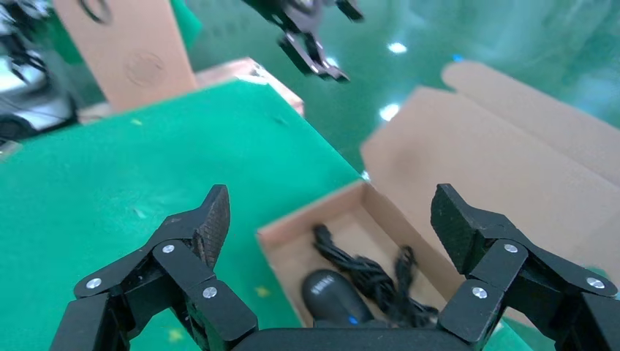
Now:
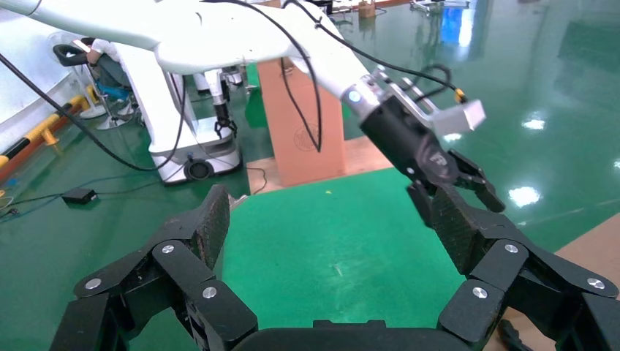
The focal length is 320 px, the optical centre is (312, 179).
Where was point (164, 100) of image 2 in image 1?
out of view
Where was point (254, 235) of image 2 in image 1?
[22, 191]
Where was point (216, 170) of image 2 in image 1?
[36, 125]
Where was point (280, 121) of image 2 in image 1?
[99, 49]
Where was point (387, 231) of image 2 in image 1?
[208, 157]
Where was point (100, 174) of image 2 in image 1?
out of view
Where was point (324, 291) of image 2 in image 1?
[118, 242]
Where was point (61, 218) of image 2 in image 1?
out of view
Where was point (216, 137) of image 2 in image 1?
[19, 83]
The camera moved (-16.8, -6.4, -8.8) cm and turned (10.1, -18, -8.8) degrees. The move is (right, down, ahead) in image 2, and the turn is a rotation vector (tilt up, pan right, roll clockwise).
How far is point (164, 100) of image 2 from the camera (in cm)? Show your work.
Same point in image 1: out of view, so can't triangulate
Depth by eye ~ 185.0 cm
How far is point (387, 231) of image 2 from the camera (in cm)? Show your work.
Same point in image 1: (208, 157)
Lens distortion: small
With the camera's turn undone = (208, 157) rotated by (-10.1, 18, 8.8) degrees = (312, 206)
Disparity in x = 312 - 387 = -75 px
Pixels from centre = 312 - 312 = 0 px
Depth = (focal length * move right - pixels from centre * move ahead) / disparity = (320 * (-16.8) - 0 * (-8.8)) / (-75) = (-5376 - 0) / (-75) = -5376 / (-75) = 71.7 cm
